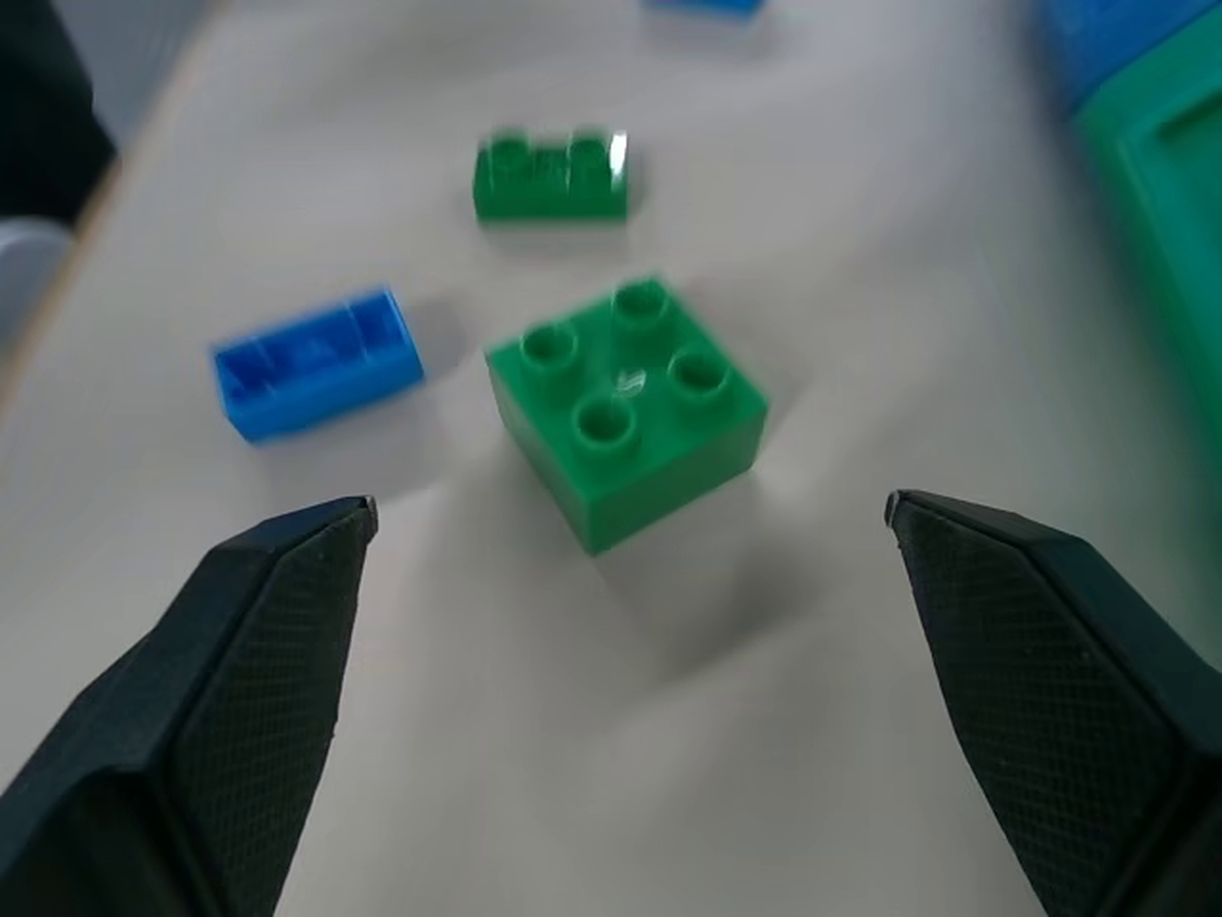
Prompt: Which way could the green block at (625,405) slide in the image and risk hitting the small blue block at (298,373), right or left?
Response: left

Prompt: Suppose the robot picks up the green block at (625,405), then the small blue block at (298,373). Which way does its hand move between the picks, right or left?
Response: left

